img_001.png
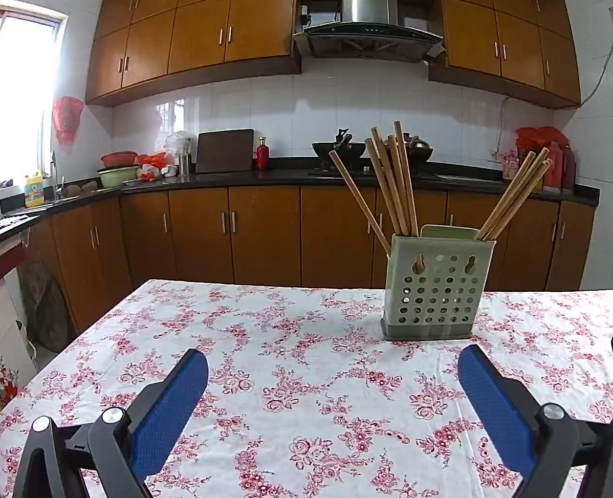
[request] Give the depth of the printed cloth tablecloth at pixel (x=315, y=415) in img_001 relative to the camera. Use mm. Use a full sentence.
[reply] The depth of the printed cloth tablecloth at pixel (x=315, y=415) in img_001 is 250 mm.
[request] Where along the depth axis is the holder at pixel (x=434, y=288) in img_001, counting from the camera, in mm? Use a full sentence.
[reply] Seen from the camera, the holder at pixel (x=434, y=288) in img_001 lies at a depth of 344 mm.
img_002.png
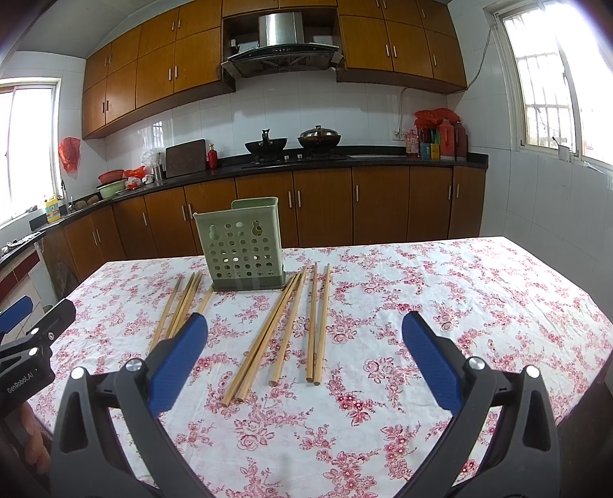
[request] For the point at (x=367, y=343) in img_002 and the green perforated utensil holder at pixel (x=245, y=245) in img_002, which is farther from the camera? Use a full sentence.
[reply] Of the pair the point at (x=367, y=343) in img_002 and the green perforated utensil holder at pixel (x=245, y=245) in img_002, the one farther out is the green perforated utensil holder at pixel (x=245, y=245) in img_002.
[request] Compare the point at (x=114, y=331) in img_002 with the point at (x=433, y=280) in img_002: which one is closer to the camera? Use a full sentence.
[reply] Measured from the camera, the closer of the point at (x=114, y=331) in img_002 and the point at (x=433, y=280) in img_002 is the point at (x=114, y=331) in img_002.
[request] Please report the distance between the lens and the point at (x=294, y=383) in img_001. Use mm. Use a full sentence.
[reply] Along the camera's viewing axis, the point at (x=294, y=383) in img_001 is 295 mm out.
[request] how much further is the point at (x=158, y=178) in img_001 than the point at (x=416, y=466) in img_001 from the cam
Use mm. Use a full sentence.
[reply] The front-to-back separation from the point at (x=416, y=466) in img_001 back to the point at (x=158, y=178) in img_001 is 1721 mm.
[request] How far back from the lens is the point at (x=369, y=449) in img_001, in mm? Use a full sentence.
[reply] The distance between the lens and the point at (x=369, y=449) in img_001 is 207 mm.
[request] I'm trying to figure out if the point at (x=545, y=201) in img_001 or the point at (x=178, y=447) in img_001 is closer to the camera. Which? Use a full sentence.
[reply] Of the point at (x=545, y=201) in img_001 and the point at (x=178, y=447) in img_001, the lower depth value goes to the point at (x=178, y=447) in img_001.
